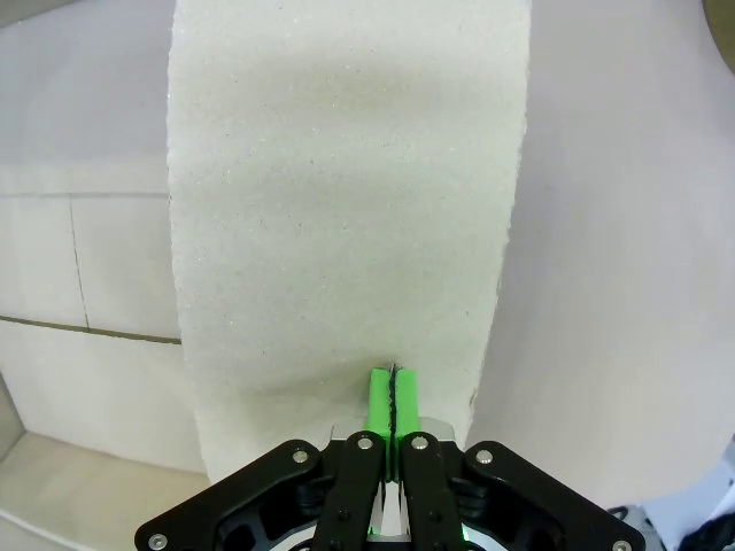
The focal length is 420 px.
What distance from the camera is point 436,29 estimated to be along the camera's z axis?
0.328 feet

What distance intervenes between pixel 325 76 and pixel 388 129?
2.3 centimetres

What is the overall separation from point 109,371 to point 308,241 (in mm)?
227

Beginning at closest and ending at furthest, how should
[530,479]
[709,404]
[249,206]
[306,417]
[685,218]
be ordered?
1. [530,479]
2. [249,206]
3. [306,417]
4. [685,218]
5. [709,404]

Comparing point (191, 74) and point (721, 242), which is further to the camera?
point (721, 242)

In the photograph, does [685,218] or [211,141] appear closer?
[211,141]

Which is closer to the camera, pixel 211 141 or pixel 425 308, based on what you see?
pixel 211 141

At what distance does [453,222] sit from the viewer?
0.397ft

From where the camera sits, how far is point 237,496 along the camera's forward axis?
0.084 meters

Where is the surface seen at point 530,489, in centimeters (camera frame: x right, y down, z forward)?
(3.8, 4.8, 8.5)

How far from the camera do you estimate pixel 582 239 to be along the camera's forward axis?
0.749ft

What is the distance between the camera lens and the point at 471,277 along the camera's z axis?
12.8cm

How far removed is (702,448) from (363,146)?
1.456 ft

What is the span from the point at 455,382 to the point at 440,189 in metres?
0.067

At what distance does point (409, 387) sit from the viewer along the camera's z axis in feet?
0.417

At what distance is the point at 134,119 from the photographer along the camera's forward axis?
0.648ft

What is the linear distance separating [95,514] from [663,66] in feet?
1.635

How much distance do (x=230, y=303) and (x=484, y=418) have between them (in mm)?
209

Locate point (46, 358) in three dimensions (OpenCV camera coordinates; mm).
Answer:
(-249, 57, 251)

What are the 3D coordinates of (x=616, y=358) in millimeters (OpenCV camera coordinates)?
(175, 53, 259)

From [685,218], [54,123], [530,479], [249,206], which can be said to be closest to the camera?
[530,479]

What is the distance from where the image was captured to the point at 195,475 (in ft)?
0.949

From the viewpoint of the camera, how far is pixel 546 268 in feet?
0.769
